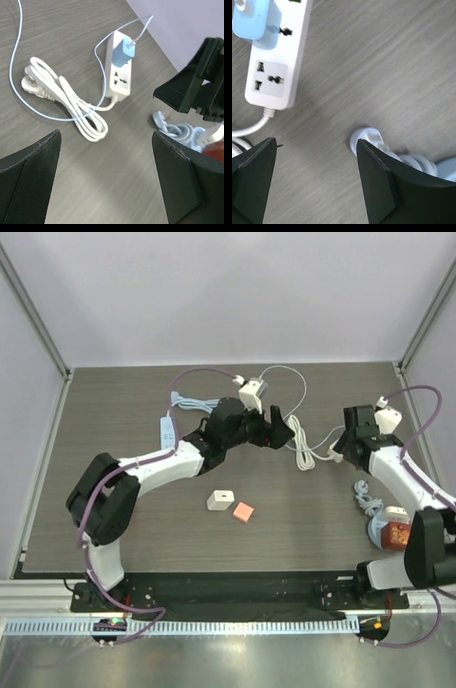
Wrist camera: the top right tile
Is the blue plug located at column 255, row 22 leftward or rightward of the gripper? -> left
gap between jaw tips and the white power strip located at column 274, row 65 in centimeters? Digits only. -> 10.2
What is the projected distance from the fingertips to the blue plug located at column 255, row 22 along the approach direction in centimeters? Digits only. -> 7.9
